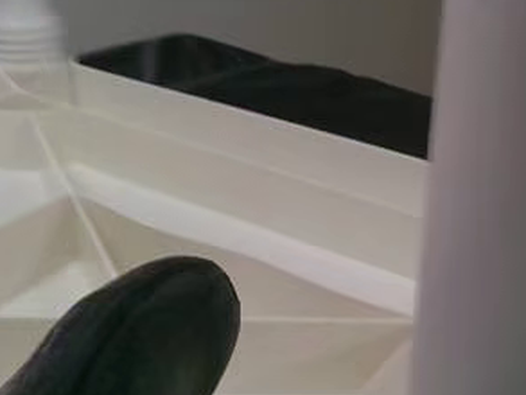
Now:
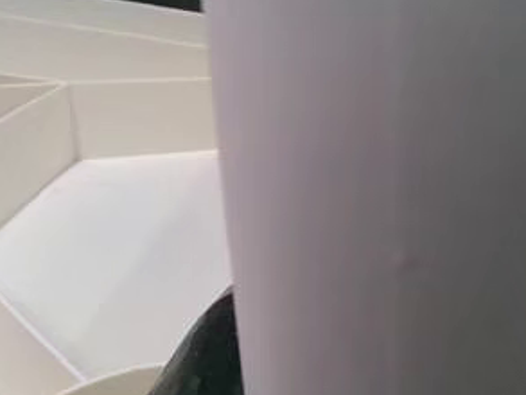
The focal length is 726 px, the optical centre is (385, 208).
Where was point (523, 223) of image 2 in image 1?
out of view
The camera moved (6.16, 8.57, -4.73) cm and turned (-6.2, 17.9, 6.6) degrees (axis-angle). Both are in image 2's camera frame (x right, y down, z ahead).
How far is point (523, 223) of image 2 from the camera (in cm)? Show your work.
Match in image 1: out of view, so can't triangulate
Estimated depth: about 4.9 cm
